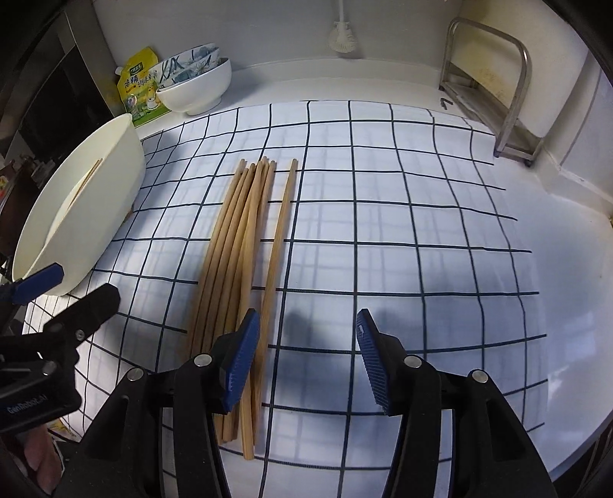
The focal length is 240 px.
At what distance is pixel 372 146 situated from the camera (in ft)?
0.71

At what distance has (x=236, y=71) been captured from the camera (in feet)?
1.05

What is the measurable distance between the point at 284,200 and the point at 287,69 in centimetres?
32.4

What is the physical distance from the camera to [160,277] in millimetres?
173

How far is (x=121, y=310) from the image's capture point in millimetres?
162

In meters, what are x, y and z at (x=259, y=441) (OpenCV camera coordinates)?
(-0.030, 0.112, 0.113)

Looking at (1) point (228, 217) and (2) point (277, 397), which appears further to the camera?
(1) point (228, 217)

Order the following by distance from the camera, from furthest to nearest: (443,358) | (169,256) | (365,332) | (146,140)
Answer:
(146,140) > (169,256) > (443,358) > (365,332)

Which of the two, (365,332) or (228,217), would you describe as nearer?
(365,332)

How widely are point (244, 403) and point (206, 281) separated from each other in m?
0.09

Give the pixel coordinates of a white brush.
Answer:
[343, 38]

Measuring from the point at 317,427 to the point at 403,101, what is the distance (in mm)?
402

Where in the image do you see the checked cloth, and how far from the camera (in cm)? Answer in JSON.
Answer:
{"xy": [383, 199], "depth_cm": 18.4}

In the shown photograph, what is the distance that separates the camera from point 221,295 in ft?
0.51

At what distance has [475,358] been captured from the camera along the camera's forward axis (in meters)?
0.12

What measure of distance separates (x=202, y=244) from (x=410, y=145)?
0.23m

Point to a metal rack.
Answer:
(494, 88)

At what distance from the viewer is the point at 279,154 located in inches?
8.81

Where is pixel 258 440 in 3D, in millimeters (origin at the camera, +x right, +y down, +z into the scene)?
(-30, 111, 113)

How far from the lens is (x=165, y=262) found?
17.9cm
